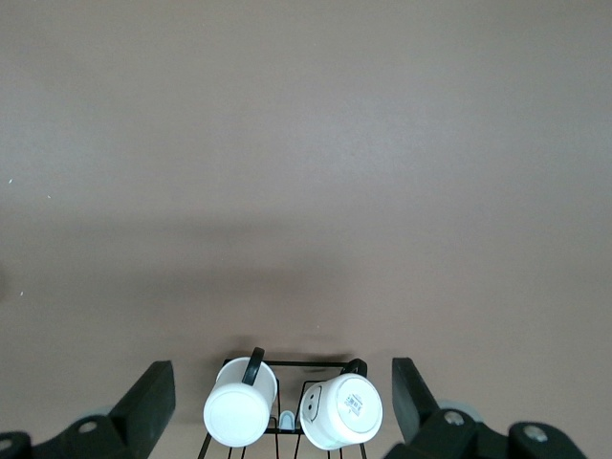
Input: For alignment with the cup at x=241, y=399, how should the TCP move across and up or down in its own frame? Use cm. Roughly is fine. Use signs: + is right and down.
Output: (-8, 20)
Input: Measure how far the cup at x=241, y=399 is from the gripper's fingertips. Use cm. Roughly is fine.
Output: 37
